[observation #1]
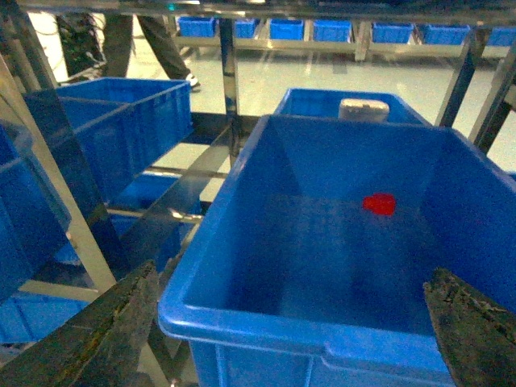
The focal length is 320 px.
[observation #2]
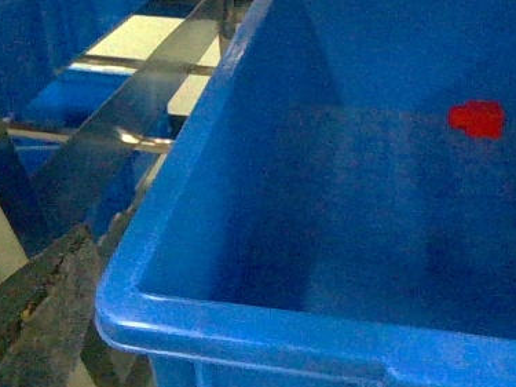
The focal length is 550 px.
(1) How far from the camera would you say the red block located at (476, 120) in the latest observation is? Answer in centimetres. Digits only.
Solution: 63.3
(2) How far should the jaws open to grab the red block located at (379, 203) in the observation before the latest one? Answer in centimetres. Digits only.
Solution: 4.5
